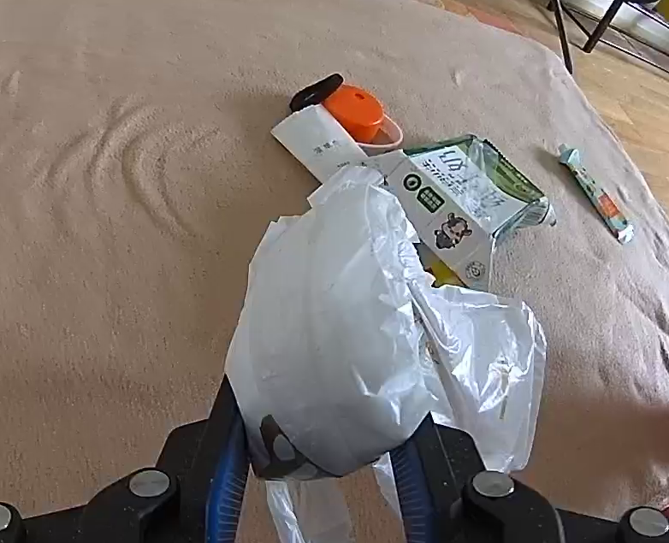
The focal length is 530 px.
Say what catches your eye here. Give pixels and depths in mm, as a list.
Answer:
- white plastic bag [341,327]: 90 mm
- blanket [57,226]: 248 mm

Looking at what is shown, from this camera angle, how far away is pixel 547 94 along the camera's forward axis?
53.3cm

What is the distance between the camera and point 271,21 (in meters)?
0.42

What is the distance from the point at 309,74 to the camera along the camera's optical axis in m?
0.39

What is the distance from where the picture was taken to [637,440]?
0.30 m

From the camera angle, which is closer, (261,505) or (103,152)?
(261,505)

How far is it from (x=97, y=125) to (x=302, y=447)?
27.4 cm

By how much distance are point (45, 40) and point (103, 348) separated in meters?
0.26

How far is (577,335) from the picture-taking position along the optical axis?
32.8cm

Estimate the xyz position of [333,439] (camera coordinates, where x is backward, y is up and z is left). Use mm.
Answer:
(-92, -30, 0)

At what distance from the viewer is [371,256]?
3.81 inches

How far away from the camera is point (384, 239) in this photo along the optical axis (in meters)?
0.10

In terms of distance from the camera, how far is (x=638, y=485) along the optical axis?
0.28 m

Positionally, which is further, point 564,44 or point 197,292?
point 564,44

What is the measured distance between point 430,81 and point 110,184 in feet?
0.98

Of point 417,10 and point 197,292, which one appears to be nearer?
point 197,292

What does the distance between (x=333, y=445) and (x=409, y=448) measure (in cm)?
1.4

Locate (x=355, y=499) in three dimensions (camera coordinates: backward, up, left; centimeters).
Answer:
(-22.4, -10.4, -1.0)
